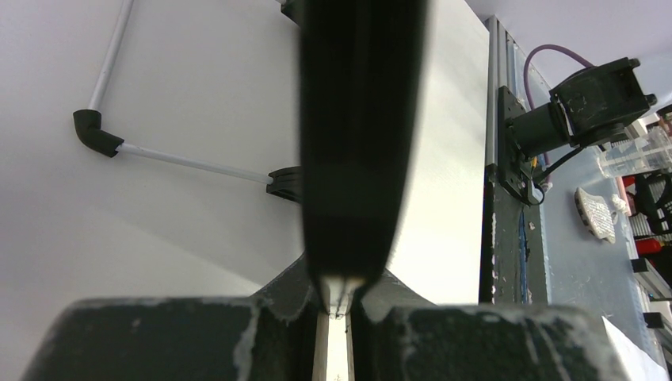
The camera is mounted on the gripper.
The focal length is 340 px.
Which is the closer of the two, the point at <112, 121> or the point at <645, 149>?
Going with the point at <112, 121>.
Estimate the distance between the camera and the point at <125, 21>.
20.0 cm or so.
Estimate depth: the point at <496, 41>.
Looks like 60.3 cm.
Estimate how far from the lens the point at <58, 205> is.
Depth: 15.4 cm.
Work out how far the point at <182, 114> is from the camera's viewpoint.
Around 20.4 cm.
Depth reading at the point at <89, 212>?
Estimated at 16.0 cm.
